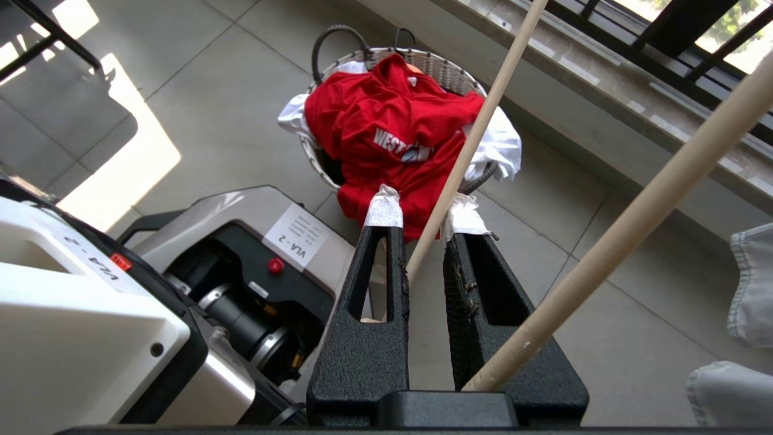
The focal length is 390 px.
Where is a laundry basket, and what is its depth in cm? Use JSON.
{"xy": [452, 77], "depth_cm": 77.3}
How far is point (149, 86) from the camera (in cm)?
111.8
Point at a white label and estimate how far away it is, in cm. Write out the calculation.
Pixel: (299, 234)
Endpoints: (277, 221), (317, 251)
Span in pixels = sqrt((317 - 277)^2 + (251 - 221)^2) = 50 px
Real span ≈ 9.9 cm
Distance = focal length * real span / span in pixels = 390 * 9.9 / 50 = 77.2 cm
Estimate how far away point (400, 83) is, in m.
0.72
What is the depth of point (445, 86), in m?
0.80
